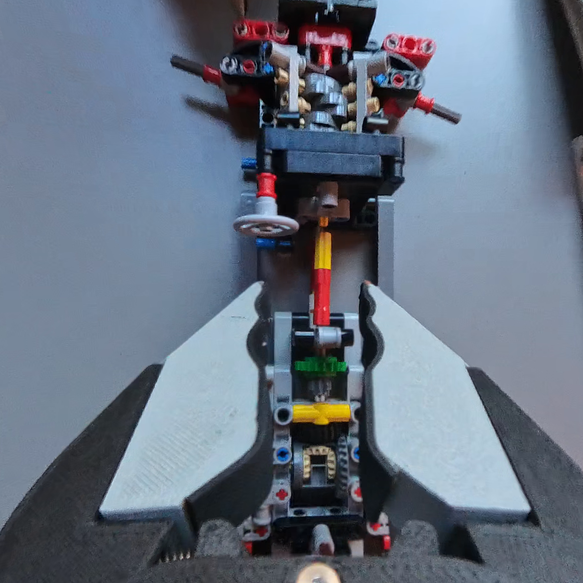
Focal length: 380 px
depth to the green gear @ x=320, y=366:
6 inches
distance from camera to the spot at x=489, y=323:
7 inches
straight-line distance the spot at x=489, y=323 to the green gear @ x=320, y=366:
4 inches
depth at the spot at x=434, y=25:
8 inches
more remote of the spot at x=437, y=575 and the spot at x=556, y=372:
The spot at x=556, y=372
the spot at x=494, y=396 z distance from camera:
3 inches
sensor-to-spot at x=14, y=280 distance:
7 inches
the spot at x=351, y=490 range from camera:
6 inches
